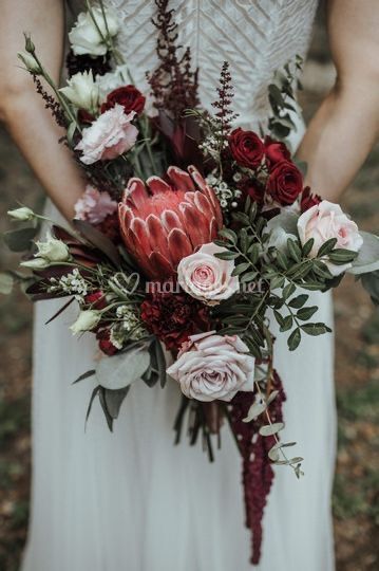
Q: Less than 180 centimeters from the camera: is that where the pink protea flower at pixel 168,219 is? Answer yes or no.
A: Yes
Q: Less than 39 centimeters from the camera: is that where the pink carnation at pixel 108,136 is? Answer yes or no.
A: No
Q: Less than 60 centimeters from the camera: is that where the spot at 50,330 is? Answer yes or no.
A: No
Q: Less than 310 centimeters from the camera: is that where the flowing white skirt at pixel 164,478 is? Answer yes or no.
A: Yes
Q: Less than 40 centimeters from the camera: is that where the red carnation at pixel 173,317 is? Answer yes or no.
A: No
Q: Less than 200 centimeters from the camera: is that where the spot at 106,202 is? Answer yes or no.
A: Yes
